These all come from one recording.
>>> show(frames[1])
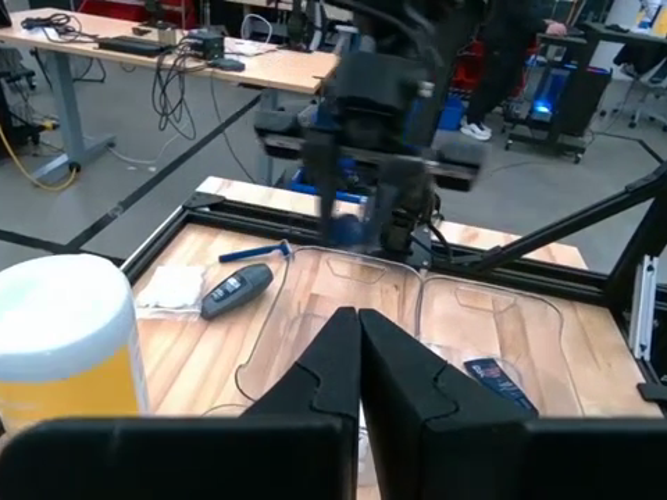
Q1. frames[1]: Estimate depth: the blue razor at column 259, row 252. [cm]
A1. 73

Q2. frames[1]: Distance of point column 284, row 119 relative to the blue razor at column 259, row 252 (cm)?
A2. 40

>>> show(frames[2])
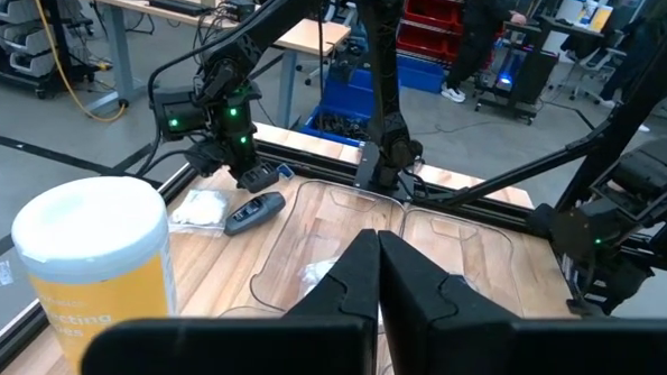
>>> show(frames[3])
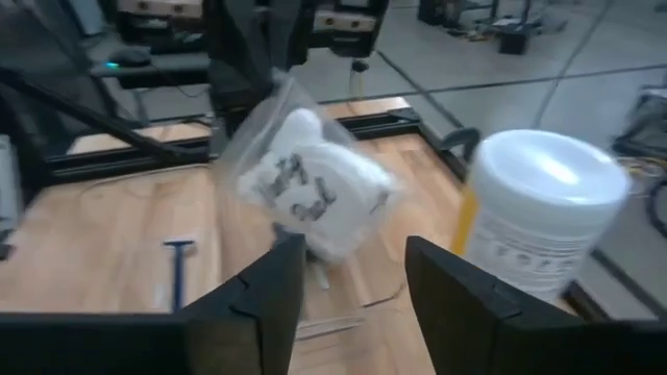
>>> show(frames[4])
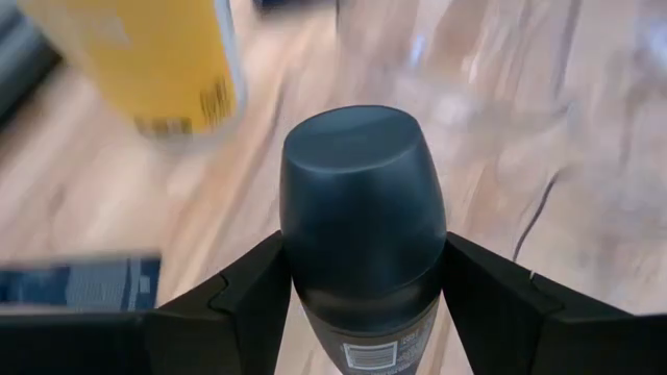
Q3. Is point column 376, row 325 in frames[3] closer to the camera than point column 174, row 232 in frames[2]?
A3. yes

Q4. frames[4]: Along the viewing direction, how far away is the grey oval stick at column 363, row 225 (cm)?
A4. 7

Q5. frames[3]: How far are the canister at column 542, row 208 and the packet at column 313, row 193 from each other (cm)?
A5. 17

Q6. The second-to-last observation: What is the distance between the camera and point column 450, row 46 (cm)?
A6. 406

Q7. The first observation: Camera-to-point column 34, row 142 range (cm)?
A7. 277

